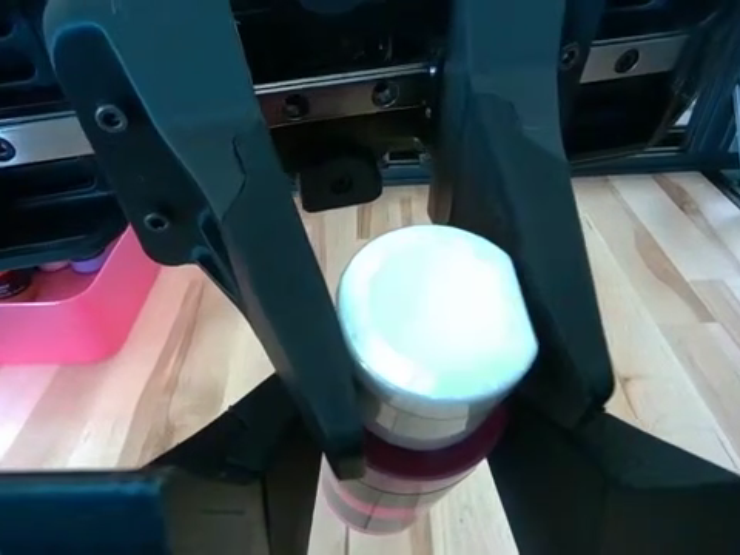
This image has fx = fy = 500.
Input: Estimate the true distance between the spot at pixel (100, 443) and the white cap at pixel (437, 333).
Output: 32.1 cm.
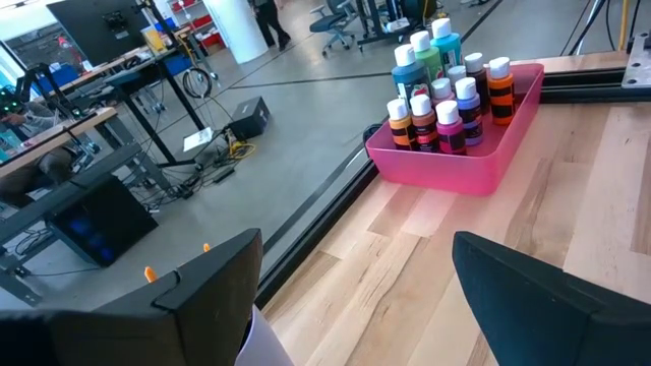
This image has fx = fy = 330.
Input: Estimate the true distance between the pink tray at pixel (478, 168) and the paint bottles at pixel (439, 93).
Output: 15.8 cm.
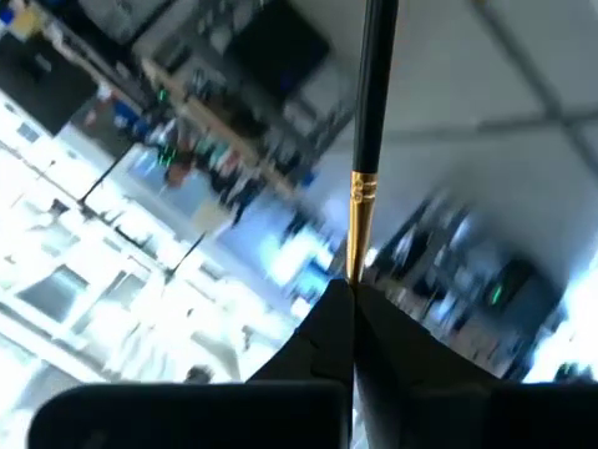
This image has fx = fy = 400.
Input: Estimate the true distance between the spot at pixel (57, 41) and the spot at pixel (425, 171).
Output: 260.2 cm.
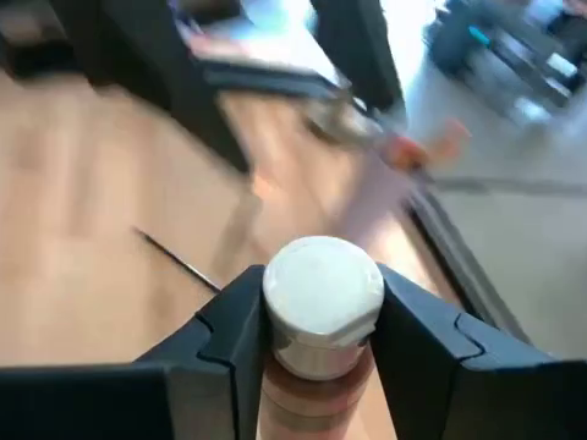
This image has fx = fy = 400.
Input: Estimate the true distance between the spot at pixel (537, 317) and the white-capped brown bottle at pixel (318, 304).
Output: 203.5 cm.
